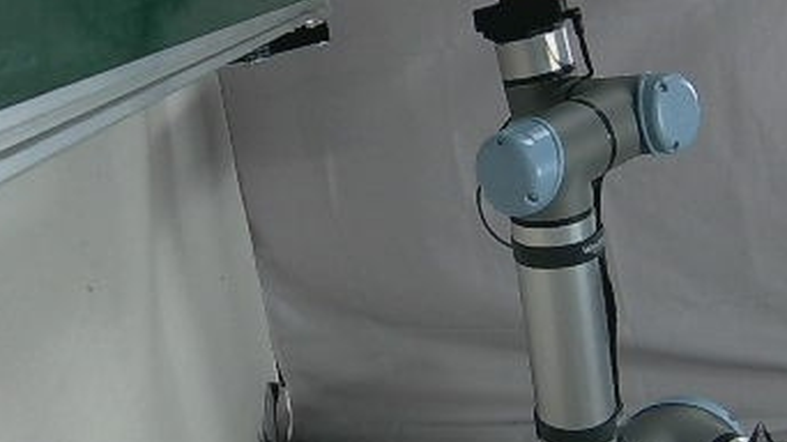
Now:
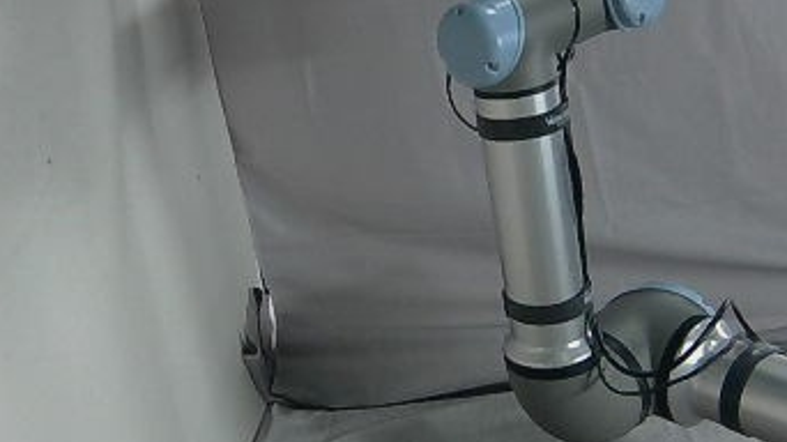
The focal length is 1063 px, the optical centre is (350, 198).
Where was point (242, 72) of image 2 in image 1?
[264, 167]
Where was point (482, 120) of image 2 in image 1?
[517, 245]
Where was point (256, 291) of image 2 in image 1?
[273, 385]
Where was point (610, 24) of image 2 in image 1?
[644, 149]
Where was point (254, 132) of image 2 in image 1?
[273, 225]
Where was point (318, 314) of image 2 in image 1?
[334, 407]
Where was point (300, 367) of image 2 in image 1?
out of view
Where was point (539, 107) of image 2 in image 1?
[575, 235]
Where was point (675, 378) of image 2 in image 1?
out of view
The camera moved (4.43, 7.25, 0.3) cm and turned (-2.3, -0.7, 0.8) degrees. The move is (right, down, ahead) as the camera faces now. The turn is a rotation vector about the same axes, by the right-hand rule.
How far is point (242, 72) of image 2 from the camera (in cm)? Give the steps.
Same point in image 1: (264, 167)
Lens distortion: small
Corrected for the turn = (264, 167) rotated by (2.3, 0.7, -0.8) degrees = (276, 125)
Shift in y = 125 - 72 = 53 px
Pixels from centre = 125 - 198 = -73 px
Depth = (focal length * move down - pixels from centre * move ahead) / shift = (1063 * 7.25 - (-73) * 0.3) / 53 = (7706.75 - (-21.9)) / 53 = 7728.65 / 53 = 145.8 cm
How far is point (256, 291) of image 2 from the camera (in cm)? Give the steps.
Same point in image 1: (273, 385)
Lens distortion: small
Corrected for the turn = (273, 385) rotated by (2.3, 0.7, -0.8) degrees = (289, 342)
Shift in y = 342 - 291 = 51 px
Pixels from centre = 342 - 198 = 144 px
Depth = (focal length * move down - pixels from centre * move ahead) / shift = (1063 * 7.25 - 144 * 0.3) / 51 = (7706.75 - 43.2) / 51 = 7663.55 / 51 = 150.3 cm
